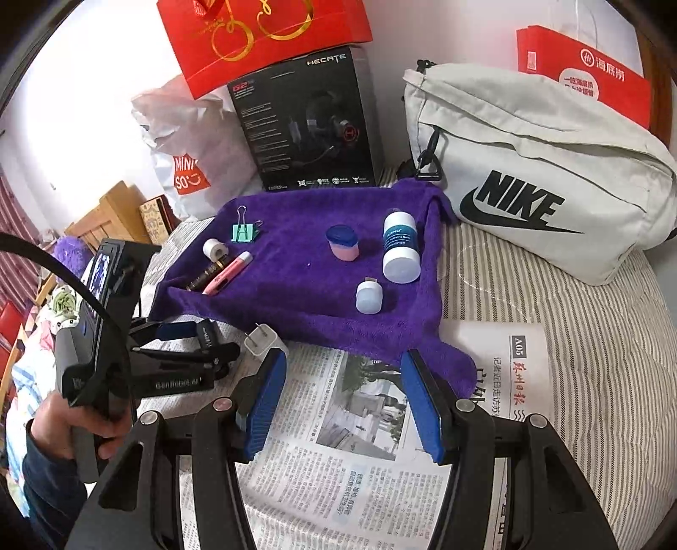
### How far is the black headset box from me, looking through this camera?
roughly 333 mm

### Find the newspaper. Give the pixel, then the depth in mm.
[360, 456], 158 mm

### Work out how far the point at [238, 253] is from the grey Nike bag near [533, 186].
roughly 370 mm

